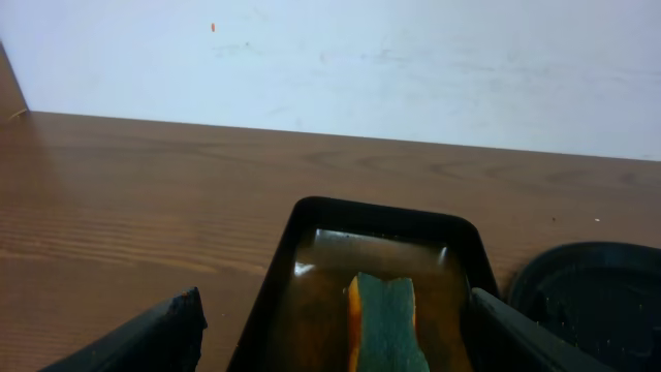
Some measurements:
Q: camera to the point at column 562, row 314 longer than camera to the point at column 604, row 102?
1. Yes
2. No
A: 2
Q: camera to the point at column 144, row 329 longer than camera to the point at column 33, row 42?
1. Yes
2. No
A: 2
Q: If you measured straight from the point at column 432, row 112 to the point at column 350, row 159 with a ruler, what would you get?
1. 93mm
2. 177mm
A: 2
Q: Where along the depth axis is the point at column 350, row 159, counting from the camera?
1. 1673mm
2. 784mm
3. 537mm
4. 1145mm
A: 3
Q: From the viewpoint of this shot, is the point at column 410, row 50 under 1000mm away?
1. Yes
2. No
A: 1
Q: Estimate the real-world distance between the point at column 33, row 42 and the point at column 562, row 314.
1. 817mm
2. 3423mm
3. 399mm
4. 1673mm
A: 1
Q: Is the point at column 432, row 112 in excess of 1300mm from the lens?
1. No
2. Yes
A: 1
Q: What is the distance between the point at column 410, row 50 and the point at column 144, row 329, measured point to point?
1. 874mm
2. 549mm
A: 2
